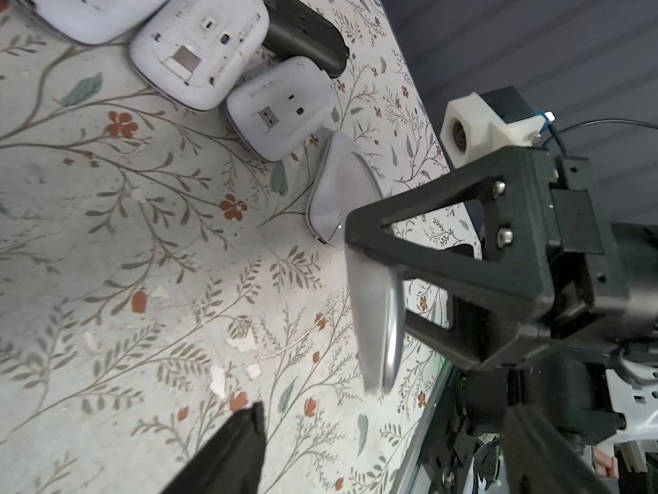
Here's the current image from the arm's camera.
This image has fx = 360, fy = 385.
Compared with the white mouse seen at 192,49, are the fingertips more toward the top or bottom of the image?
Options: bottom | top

bottom

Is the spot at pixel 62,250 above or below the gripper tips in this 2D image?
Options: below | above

above

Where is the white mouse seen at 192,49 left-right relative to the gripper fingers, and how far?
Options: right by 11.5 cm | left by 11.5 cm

left by 11.5 cm

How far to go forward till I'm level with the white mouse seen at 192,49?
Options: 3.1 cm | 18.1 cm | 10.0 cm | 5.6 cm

18.1 cm

